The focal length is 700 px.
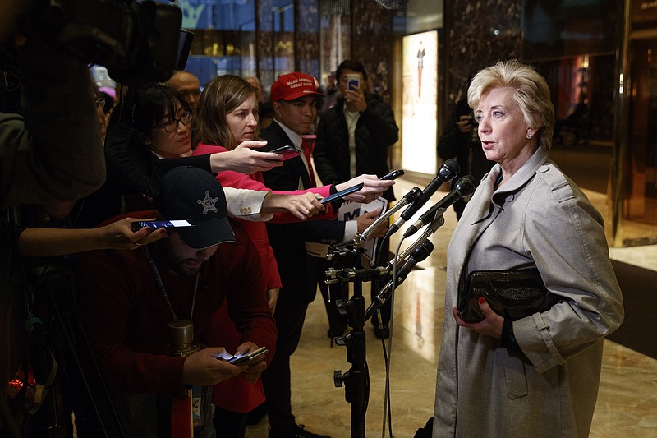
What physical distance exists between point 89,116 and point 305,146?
216 centimetres

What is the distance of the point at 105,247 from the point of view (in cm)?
193

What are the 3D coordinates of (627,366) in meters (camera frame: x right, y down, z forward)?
(1.73, 0.85, 4.05)

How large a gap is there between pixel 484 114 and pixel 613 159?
5.19 m

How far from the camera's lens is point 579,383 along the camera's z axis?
2127mm

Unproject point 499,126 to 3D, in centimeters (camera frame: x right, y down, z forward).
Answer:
(53, -29, 217)

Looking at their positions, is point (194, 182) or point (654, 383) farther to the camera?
point (654, 383)

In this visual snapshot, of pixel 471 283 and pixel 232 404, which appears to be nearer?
pixel 471 283

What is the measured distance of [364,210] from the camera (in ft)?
9.09

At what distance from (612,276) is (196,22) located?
40.3 ft

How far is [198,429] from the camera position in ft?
7.22

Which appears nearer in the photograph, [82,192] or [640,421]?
[82,192]

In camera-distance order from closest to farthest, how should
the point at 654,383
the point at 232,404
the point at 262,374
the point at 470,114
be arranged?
the point at 232,404
the point at 262,374
the point at 654,383
the point at 470,114

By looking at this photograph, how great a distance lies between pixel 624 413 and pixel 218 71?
11164 mm

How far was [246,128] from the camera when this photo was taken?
9.86 feet

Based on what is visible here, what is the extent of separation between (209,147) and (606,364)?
2.72 metres

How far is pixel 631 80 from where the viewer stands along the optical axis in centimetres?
676

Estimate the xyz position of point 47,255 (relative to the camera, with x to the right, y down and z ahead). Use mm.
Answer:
(-788, 101, 1954)

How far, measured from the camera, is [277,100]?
3416 millimetres

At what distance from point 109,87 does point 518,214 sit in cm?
597

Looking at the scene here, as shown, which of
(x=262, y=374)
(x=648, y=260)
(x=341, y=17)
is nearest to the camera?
(x=262, y=374)

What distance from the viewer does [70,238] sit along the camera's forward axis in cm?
194

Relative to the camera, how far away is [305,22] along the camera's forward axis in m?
12.6
